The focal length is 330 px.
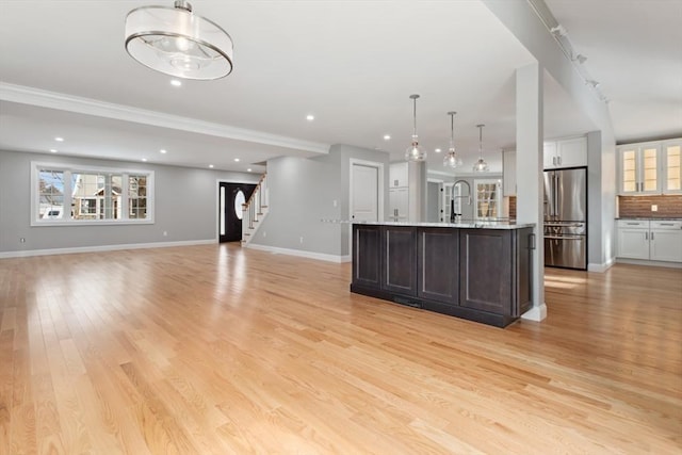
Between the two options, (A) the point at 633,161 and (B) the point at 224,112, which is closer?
(B) the point at 224,112

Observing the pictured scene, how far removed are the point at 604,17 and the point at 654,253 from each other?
559 cm

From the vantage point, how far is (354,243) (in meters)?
4.55

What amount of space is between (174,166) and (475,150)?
29.5ft

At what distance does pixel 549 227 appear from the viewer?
21.3 ft

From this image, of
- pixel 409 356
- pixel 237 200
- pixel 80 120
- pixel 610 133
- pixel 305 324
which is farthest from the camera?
pixel 237 200

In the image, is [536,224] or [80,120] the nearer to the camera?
[536,224]

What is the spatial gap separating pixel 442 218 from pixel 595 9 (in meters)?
8.93

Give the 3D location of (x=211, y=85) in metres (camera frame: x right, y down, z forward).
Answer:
(-1.55, -1.69, 3.97)

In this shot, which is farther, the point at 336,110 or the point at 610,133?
the point at 610,133

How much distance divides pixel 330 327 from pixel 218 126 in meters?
4.33

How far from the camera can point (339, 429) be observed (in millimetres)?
1661

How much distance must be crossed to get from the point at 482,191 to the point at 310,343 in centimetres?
1181

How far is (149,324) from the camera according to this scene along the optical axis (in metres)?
3.21

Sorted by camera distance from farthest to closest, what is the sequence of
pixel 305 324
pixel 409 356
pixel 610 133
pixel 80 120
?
pixel 610 133 > pixel 80 120 > pixel 305 324 > pixel 409 356

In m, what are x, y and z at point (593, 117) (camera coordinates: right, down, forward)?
(3.84, -1.67, 5.08)

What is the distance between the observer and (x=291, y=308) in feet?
12.4

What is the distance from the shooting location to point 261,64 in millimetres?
3424

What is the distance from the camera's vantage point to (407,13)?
98.9 inches

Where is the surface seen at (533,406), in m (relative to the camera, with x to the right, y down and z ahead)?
(1.07, 1.00, 1.85)

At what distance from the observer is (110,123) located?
16.0ft

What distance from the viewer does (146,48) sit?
2078mm

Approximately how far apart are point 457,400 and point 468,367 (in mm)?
471
